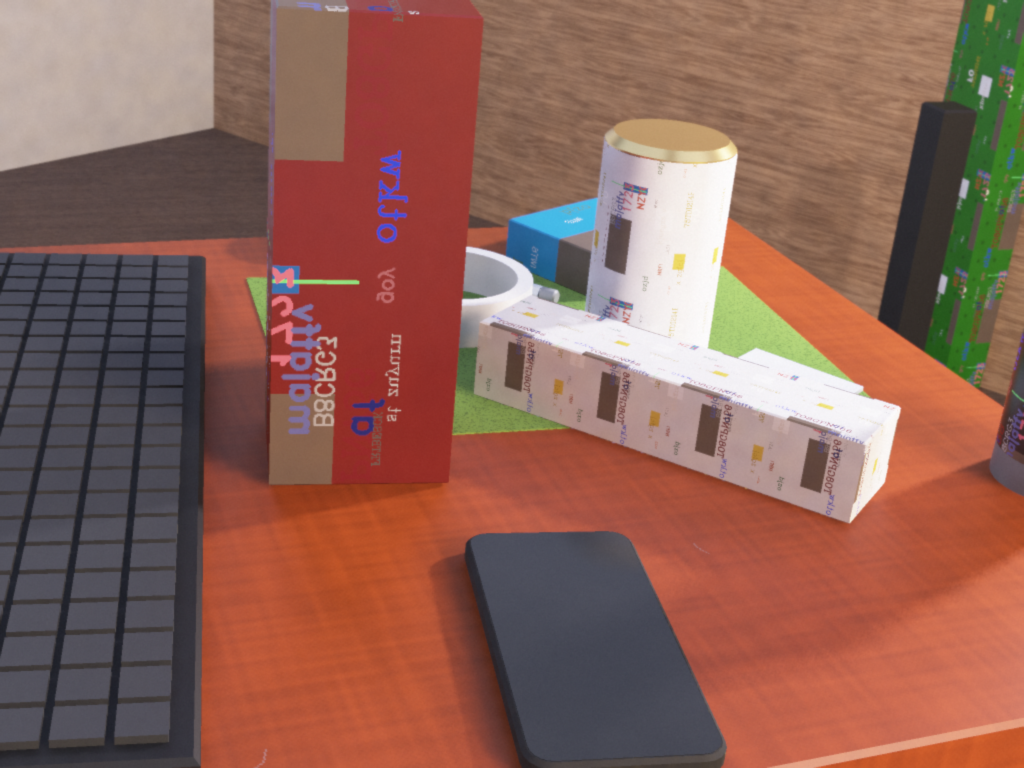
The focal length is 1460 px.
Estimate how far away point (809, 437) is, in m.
0.627
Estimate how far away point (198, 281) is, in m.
0.785
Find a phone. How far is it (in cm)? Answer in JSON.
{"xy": [587, 654], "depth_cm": 51.5}
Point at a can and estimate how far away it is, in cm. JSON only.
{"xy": [661, 226], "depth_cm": 70.9}
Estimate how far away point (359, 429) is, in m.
0.614
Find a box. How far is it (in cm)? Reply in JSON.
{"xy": [688, 405], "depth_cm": 65.3}
